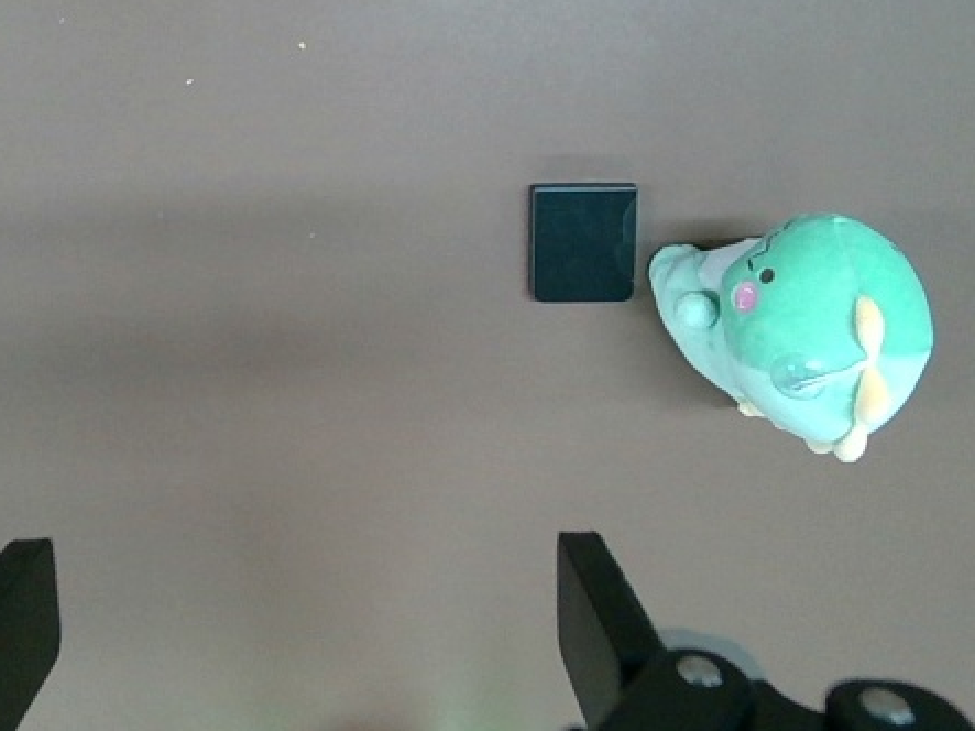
The gripper tips — how far from the plush dinosaur located at (800, 324)? A rough figure will do.
=> about 36 cm
